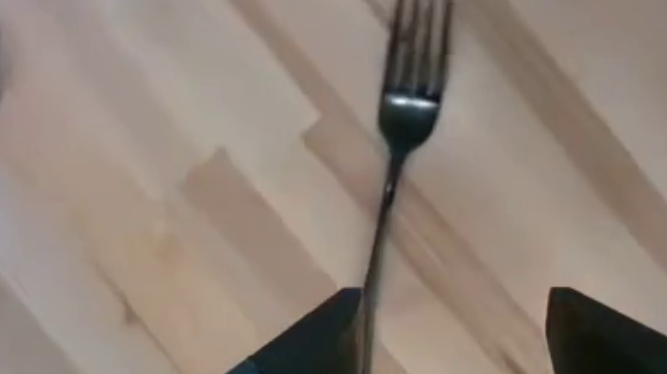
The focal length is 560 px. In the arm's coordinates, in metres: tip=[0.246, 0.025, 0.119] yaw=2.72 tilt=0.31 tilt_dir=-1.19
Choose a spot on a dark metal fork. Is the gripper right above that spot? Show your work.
Dark metal fork: pixel (397, 140)
Where the gripper would land: (512, 226)
Offset right in the image ≈ -0.047 m
Offset up in the image ≈ 0.035 m
Image right, in the arm's axes = (cos(yaw), sin(yaw)) = (cos(2.72), sin(2.72)) = (-0.912, 0.409)
Image up, in the arm's axes = (-sin(yaw), cos(yaw)) = (-0.409, -0.912)
Move = offset right · image right + offset up · image up = -0.047 · (-0.912, 0.409) + 0.035 · (-0.409, -0.912) = (0.029, -0.051) m
Target = tip + move = (0.246, 0.025) + (0.029, -0.051) = (0.275, -0.026) m
Length of the move = √(0.029² + (-0.051)²) = 0.059 m
Lined up (within 0.02 m)? 0.059 ≥ 0.02, so no
